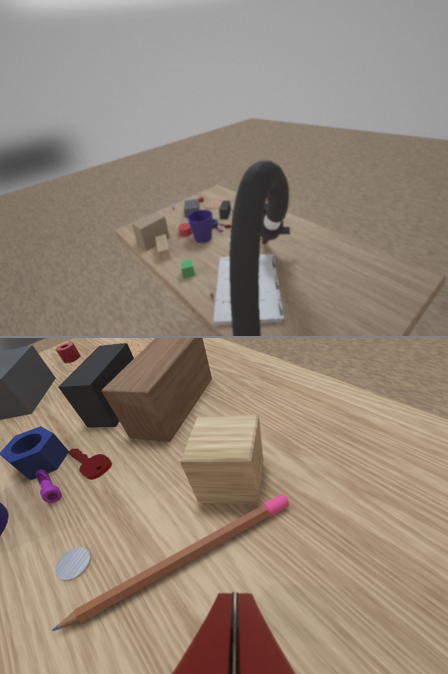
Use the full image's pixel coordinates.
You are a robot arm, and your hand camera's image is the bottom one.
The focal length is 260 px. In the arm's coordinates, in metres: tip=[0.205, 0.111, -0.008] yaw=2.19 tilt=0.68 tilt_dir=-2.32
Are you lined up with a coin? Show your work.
Coin: pixel (73, 564)
Where the gripper would land if lowered straight down: (237, 614)
Offset right in the picture ≈ -0.101 m
Offset up in the picture ≈ 0.031 m
Picture right, in the arm's axes = (cos(yaw), sin(yaw)) = (cos(2.19), sin(2.19)) = (-0.580, 0.814)
Picture up, in the arm's axes = (-sin(yaw), cos(yaw)) = (-0.814, -0.580)
Move = offset right × picture right + offset up × picture up = -0.101 × (-0.580, 0.814) + 0.031 × (-0.814, -0.580) = (0.033, -0.100) m
Goal = tip + move = (0.205, 0.111) + (0.033, -0.100) = (0.238, 0.011) m
Length of the move = √(0.033² + (-0.100)²) = 0.105 m
Lined up (within 0.02 m)? 0.105 ≥ 0.02, so no
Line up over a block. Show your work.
Block: pixel (224, 459)
Where the gripper would land if lowered straight down: (237, 614)
Offset right in the picture ≈ -0.001 m
Offset up in the picture ≈ 0.068 m
Picture right, in the arm's axes = (cos(yaw), sin(yaw)) = (cos(2.19), sin(2.19)) = (-0.580, 0.814)
Picture up, in the arm's axes = (-sin(yaw), cos(yaw)) = (-0.814, -0.580)
Move = offset right × picture right + offset up × picture up = -0.001 × (-0.580, 0.814) + 0.068 × (-0.814, -0.580) = (-0.055, -0.040) m
Goal = tip + move = (0.205, 0.111) + (-0.055, -0.040) = (0.150, 0.071) m
Length of the move = √((-0.055)² + (-0.040)²) = 0.068 m
Lined up already (within 0.02 m)? 0.068 ≥ 0.02, so no
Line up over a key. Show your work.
Key: pixel (91, 464)
Where the gripper would land if lowered straight down: (237, 614)
Offset right in the picture ≈ -0.119 m
Offset up in the picture ≈ 0.118 m
Picture right, in the arm's axes = (cos(yaw), sin(yaw)) = (cos(2.19), sin(2.19)) = (-0.580, 0.814)
Picture up, in the arm's axes = (-sin(yaw), cos(yaw)) = (-0.814, -0.580)
Move = offset right × picture right + offset up × picture up = -0.119 × (-0.580, 0.814) + 0.118 × (-0.814, -0.580) = (-0.027, -0.165) m
Goal = tip + move = (0.205, 0.111) + (-0.027, -0.165) = (0.178, -0.054) m
Length of the move = √((-0.027)² + (-0.165)²) = 0.167 m
Lined up already (within 0.02 m)? 0.167 ≥ 0.02, so no
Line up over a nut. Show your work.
Nut: pixel (37, 456)
Where the gripper would land if lowered straight down: (237, 614)
Offset right in the picture ≈ -0.157 m
Offset up in the picture ≈ 0.119 m
Picture right, in the arm's axes = (cos(yaw), sin(yaw)) = (cos(2.19), sin(2.19)) = (-0.580, 0.814)
Picture up, in the arm's axes = (-sin(yaw), cos(yaw)) = (-0.814, -0.580)
Move = offset right × picture right + offset up × picture up = -0.157 × (-0.580, 0.814) + 0.119 × (-0.814, -0.580) = (-0.006, -0.197) m
Goal = tip + move = (0.205, 0.111) + (-0.006, -0.197) = (0.199, -0.086) m
Length of the move = √((-0.006)² + (-0.197)²) = 0.197 m
Lined up already (within 0.02 m)? 0.197 ≥ 0.02, so no
